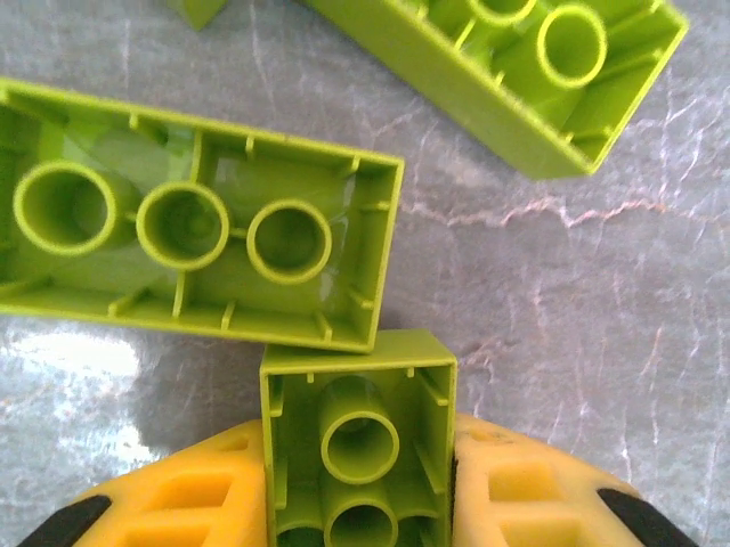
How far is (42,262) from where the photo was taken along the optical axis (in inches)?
3.06

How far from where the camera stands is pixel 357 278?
0.085 metres

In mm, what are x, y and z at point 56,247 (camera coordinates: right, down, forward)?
(-44, -4, 65)

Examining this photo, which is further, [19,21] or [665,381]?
[665,381]

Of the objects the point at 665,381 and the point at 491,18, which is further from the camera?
the point at 665,381

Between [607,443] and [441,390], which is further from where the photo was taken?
[607,443]

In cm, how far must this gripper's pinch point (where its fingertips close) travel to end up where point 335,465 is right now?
2.0

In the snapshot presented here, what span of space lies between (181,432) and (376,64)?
85mm

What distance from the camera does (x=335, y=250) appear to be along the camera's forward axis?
8.9 cm

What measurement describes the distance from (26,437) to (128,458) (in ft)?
0.062

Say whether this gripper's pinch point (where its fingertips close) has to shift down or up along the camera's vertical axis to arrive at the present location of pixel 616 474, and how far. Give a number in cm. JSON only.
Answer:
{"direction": "down", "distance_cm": 1.7}

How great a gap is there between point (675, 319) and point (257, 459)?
10.7 centimetres

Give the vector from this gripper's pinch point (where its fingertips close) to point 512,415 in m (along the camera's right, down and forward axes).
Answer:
(0.036, -0.001, 0.013)

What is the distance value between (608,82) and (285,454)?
0.090 meters

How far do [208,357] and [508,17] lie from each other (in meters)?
0.082

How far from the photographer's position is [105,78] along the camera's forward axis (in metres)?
0.081

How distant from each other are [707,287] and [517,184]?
0.061 meters

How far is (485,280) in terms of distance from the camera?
101 millimetres

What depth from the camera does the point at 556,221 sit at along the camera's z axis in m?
0.103

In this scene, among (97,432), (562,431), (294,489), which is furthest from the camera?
(562,431)

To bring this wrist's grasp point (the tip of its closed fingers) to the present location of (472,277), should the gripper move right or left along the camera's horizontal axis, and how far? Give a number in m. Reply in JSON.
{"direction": "right", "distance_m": 0.024}

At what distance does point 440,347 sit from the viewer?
0.265ft

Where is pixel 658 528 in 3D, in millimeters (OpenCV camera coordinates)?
(36, 31, 54)

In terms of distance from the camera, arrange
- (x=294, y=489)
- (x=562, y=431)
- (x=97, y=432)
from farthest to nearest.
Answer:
1. (x=562, y=431)
2. (x=97, y=432)
3. (x=294, y=489)

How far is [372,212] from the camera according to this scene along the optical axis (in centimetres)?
7.9

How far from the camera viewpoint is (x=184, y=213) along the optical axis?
8.0cm

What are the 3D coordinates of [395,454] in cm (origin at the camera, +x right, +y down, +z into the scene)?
(0.6, 3.0, 7.4)
